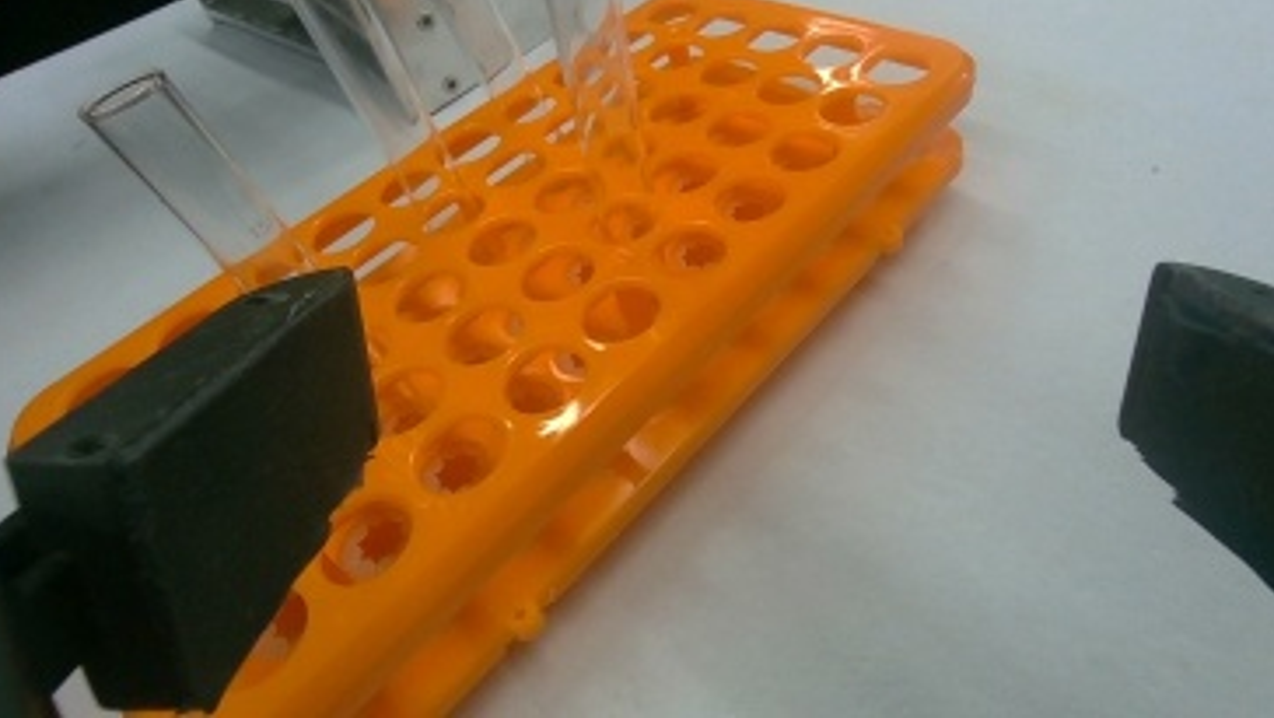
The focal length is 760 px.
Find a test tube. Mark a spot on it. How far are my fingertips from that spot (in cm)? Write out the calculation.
Where the fingertips would meet: at (752, 341), depth ≈ 11.2 cm
Test tube: at (145, 120), depth ≈ 13.0 cm
Forward = object depth - fingertip depth = 13.0 - 11.2 = 1.8 cm
Right of the fingertips ≈ -10.3 cm
Down from the fingertips ≈ -3.7 cm
Straight-line distance = √(forward² + right² + down²) = √(1.8² + (-10.3)² + (-3.7)²) = 11.1 cm
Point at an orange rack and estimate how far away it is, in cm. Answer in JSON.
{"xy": [586, 316], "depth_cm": 17.1}
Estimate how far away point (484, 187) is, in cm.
21.0
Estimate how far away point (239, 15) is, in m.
0.435
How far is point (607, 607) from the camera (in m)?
0.172
